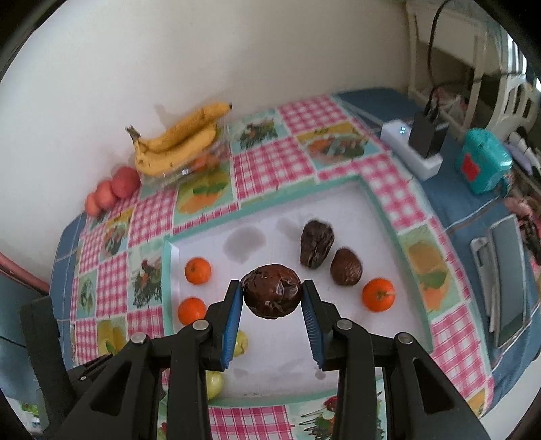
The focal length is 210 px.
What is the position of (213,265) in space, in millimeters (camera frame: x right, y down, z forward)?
(-75, 44, 271)

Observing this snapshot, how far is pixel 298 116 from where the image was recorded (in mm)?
381

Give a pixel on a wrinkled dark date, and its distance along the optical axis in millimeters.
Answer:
(272, 291), 103 millimeters

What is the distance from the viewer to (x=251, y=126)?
40.5 cm

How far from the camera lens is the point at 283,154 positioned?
33.2cm

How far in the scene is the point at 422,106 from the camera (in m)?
0.326

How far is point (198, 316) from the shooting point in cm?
21.7

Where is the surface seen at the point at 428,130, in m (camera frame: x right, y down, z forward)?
(0.210, -0.135, 0.189)

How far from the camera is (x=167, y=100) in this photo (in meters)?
0.350

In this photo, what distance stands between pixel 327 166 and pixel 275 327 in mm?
231

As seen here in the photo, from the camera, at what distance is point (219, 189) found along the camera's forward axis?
13.03 inches

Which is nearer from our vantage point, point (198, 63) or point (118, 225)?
point (198, 63)

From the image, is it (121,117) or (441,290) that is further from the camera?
(121,117)

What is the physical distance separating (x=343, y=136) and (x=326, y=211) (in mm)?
164

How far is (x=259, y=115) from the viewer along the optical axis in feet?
1.364

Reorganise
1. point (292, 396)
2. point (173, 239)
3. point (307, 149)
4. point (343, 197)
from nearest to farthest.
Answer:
1. point (292, 396)
2. point (343, 197)
3. point (173, 239)
4. point (307, 149)

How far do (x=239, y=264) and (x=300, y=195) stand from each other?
118 mm

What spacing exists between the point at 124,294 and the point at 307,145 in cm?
42.2
